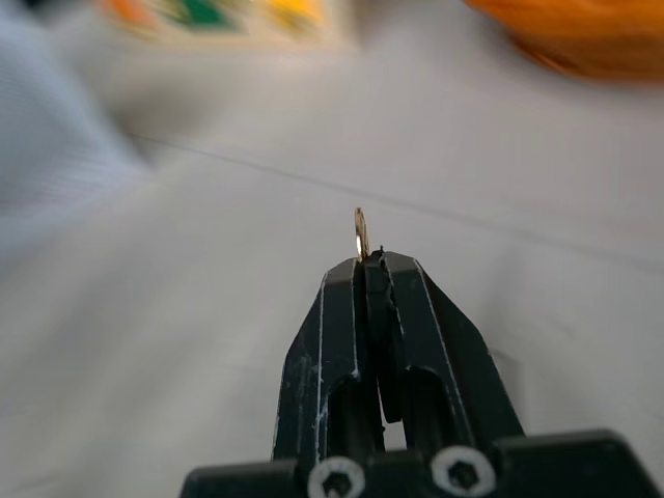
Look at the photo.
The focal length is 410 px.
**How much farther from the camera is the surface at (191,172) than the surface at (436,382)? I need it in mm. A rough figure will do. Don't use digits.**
Two hundred four millimetres

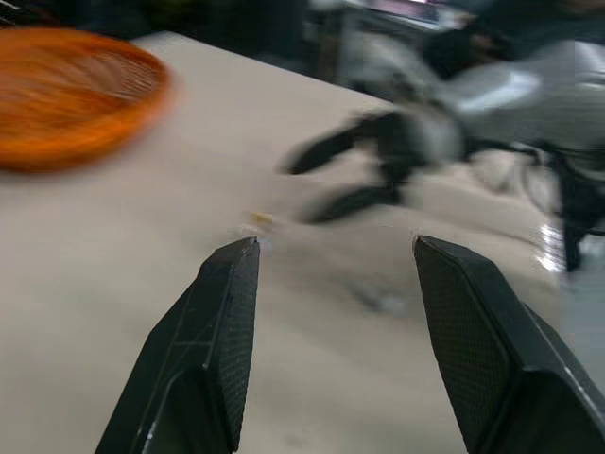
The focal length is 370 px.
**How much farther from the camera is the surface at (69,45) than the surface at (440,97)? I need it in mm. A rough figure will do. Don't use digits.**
Two hundred ten millimetres

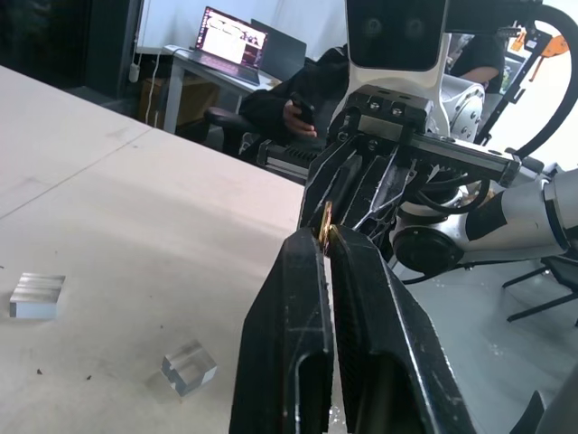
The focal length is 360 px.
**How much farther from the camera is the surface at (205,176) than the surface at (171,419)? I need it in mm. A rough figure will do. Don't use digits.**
Three hundred seventeen millimetres

